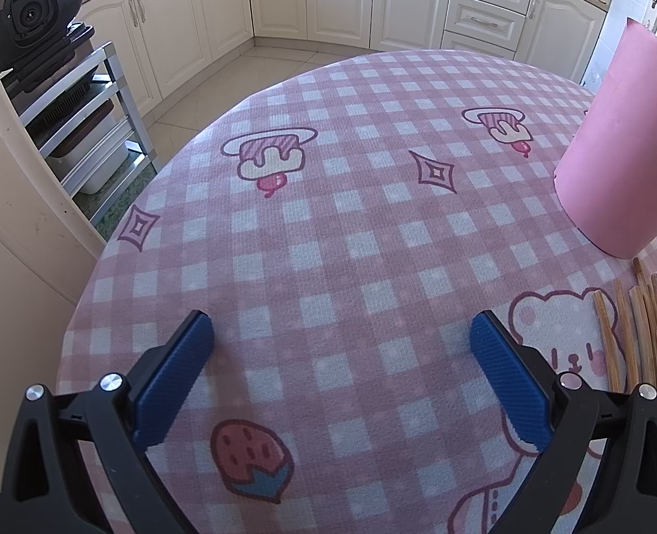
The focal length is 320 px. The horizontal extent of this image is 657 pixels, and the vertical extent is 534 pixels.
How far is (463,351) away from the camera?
0.11 metres

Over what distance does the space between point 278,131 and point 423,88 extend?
0.357ft

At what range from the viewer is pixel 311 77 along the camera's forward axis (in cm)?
20.1

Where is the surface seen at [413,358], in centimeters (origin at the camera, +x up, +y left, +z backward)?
(-3.3, -2.9, -10.8)

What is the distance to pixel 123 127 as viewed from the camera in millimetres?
582

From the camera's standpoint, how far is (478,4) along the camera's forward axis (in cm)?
101.5

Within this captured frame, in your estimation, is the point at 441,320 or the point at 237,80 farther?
the point at 237,80

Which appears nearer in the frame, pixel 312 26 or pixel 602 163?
pixel 602 163

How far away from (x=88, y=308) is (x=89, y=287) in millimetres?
11

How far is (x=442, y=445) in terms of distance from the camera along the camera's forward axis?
92mm

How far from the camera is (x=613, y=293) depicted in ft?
0.37

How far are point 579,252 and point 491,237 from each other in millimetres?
53

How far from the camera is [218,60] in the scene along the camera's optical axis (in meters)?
1.48

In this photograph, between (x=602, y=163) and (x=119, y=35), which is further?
(x=119, y=35)

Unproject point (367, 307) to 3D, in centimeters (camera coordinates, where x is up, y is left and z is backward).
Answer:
(-1.5, -1.4, -11.8)

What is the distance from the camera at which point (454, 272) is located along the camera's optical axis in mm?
124

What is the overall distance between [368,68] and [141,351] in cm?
23.3

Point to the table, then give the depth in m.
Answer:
(366, 237), 0.133 m
